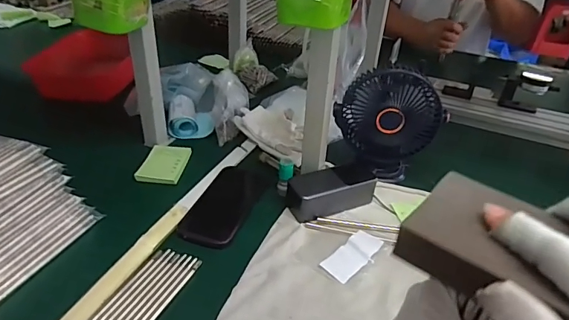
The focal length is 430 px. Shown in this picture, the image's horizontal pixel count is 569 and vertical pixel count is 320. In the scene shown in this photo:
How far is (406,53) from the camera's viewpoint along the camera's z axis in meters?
1.26

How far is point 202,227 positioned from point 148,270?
97 millimetres

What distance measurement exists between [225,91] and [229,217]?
26.5cm

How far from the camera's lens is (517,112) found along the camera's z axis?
90.1cm

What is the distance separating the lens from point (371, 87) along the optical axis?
662 millimetres

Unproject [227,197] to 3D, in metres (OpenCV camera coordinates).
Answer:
(-0.089, 0.058, 0.655)

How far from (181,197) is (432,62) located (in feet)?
2.91

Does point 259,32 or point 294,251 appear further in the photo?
point 259,32

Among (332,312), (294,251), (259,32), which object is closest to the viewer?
(332,312)

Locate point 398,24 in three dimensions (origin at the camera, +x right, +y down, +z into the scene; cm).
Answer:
(32.2, -38.2, 122.5)

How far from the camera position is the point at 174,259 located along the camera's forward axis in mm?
548

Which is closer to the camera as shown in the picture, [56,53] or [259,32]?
[56,53]

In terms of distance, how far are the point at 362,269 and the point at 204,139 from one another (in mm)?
399

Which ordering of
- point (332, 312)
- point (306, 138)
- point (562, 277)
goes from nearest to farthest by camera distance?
point (562, 277) < point (332, 312) < point (306, 138)

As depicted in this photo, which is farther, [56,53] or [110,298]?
[56,53]

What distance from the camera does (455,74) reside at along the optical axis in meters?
1.38

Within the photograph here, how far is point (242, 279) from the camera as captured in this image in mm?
526

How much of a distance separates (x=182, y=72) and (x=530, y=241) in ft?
2.42

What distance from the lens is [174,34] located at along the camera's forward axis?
1243 mm

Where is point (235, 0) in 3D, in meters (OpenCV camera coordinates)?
(-0.108, -0.348, 0.938)

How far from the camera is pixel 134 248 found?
0.57m

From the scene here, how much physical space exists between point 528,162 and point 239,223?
73.1 centimetres

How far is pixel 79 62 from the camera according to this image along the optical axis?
99.1 cm
